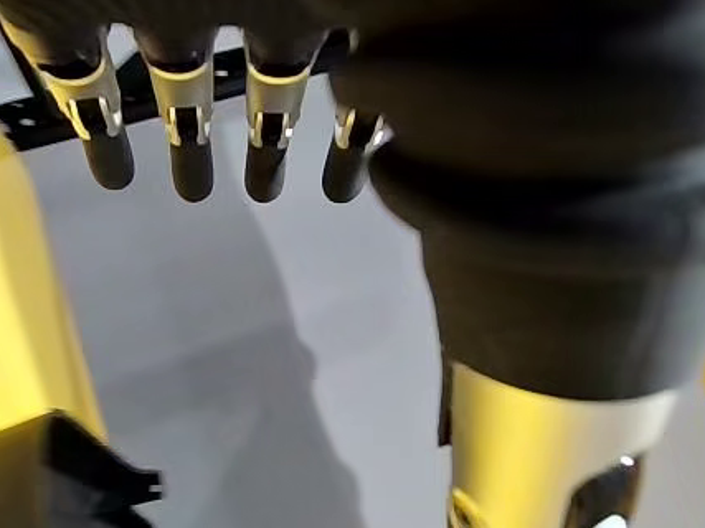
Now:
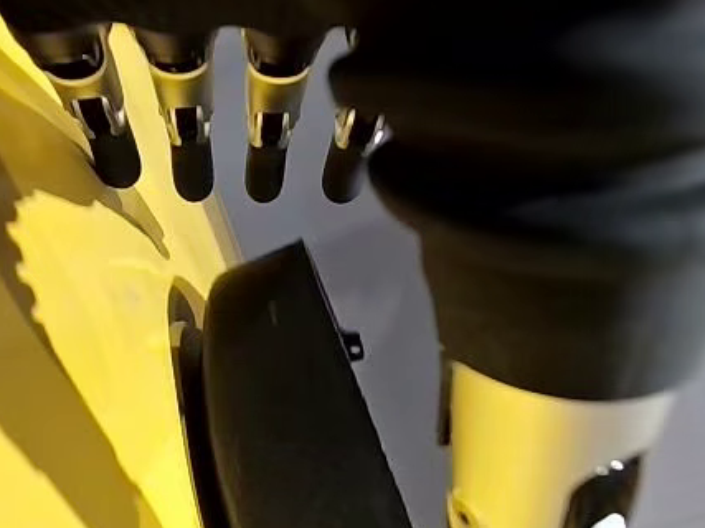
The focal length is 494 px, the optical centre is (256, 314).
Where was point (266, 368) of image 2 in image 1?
out of view
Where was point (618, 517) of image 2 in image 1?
on the gripper
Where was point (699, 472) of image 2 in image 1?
out of view
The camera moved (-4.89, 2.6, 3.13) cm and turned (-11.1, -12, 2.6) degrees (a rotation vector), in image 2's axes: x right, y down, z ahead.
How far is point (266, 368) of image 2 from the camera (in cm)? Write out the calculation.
In image 1: out of view, so can't triangulate
Estimated depth ~ 12.2 cm
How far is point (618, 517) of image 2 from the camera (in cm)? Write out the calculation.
In image 1: it moves with the camera, so can't triangulate
Estimated depth ~ 7.3 cm
